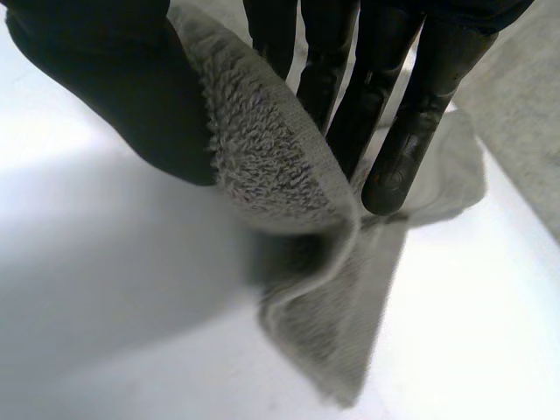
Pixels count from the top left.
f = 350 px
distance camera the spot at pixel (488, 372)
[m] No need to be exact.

0.27 meters

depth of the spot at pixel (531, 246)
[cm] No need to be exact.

44 centimeters

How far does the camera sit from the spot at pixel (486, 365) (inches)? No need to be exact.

11 inches

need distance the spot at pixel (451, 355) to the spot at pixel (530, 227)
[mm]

344 millimeters

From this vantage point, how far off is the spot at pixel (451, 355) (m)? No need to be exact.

0.25 meters

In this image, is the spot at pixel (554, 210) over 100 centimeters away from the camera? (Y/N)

N

